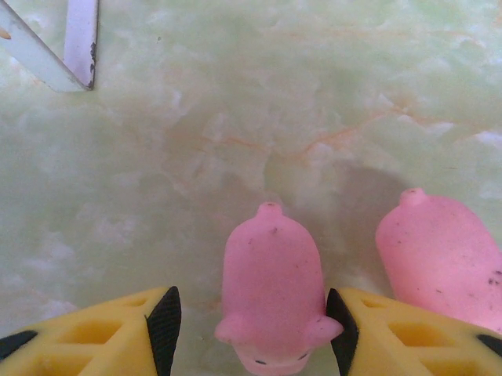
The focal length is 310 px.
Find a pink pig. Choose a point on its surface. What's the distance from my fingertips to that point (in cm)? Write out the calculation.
Where the fingertips would meet: at (254, 284), depth ≈ 9.5 cm
Pink pig: at (276, 321), depth ≈ 7.8 cm
Ahead = object depth - fingertip depth = 7.8 - 9.5 = -1.7 cm
Right of the fingertips ≈ 0.5 cm
Down from the fingertips ≈ 0.4 cm
Straight-line distance = √(ahead² + right² + down²) = √((-1.7)² + 0.5² + 0.4²) = 1.8 cm
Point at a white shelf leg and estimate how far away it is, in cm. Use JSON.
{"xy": [68, 76], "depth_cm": 10.5}
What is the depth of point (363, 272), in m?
0.107
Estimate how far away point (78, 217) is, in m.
0.110
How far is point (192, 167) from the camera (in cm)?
11.4
